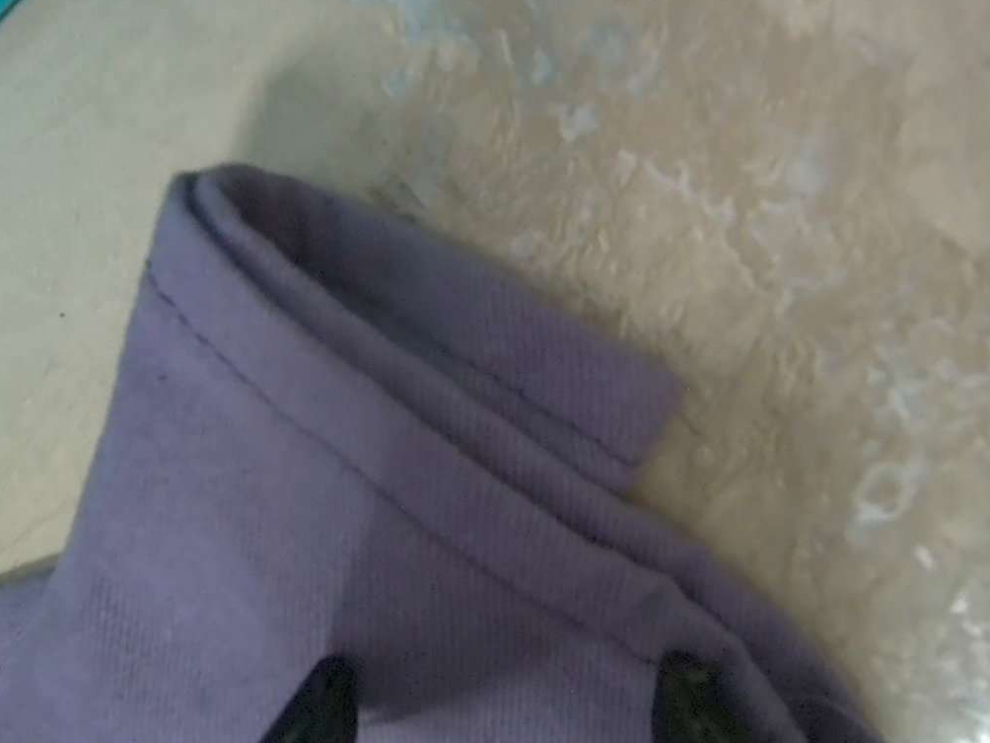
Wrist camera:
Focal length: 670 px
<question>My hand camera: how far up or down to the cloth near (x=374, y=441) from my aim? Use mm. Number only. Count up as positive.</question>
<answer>29</answer>
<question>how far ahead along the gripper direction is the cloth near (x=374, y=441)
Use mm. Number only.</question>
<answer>19</answer>
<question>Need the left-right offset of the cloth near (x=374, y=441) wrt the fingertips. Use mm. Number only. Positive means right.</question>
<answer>-18</answer>
